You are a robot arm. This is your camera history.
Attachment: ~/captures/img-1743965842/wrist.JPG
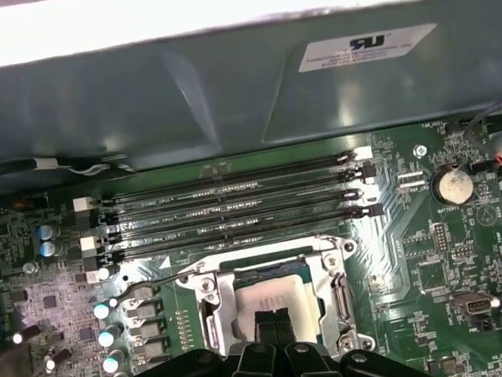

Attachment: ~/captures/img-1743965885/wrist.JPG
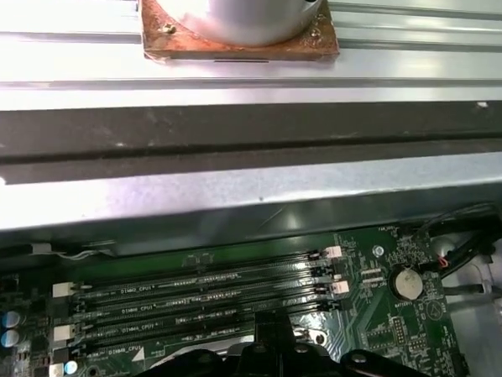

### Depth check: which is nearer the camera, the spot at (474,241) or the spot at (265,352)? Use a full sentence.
In the comparison between the spot at (474,241) and the spot at (265,352), the closer to the camera is the spot at (265,352).

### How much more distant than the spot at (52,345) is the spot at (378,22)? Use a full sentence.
Along the optical axis, the spot at (378,22) is offset behind the spot at (52,345) by 0.151 meters.

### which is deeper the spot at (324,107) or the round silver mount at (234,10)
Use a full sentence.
Of the spot at (324,107) and the round silver mount at (234,10), the one with the larger depth is the round silver mount at (234,10).

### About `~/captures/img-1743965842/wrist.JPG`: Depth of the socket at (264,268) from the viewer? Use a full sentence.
The socket at (264,268) is at a depth of 0.183 meters.

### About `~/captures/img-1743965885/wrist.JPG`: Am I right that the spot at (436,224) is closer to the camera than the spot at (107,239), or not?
nope

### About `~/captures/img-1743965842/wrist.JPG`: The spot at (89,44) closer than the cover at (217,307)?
yep

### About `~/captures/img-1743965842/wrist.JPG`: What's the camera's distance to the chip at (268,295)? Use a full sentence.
The distance between the lens and the chip at (268,295) is 0.177 meters.

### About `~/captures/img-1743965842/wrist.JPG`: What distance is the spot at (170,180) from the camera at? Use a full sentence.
The estimated depth of the spot at (170,180) from the camera is 0.186 meters.

